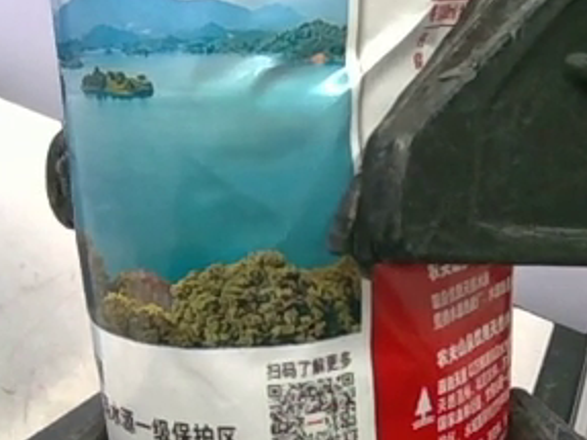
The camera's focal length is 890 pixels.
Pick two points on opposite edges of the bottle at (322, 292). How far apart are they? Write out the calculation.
Actual size ≈ 5.1 cm
Edges: (88, 292), (510, 292)
Size in the image = 510 − 88 = 422 px
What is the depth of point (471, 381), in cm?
10.9
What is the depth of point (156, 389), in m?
0.098
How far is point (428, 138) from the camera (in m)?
0.088
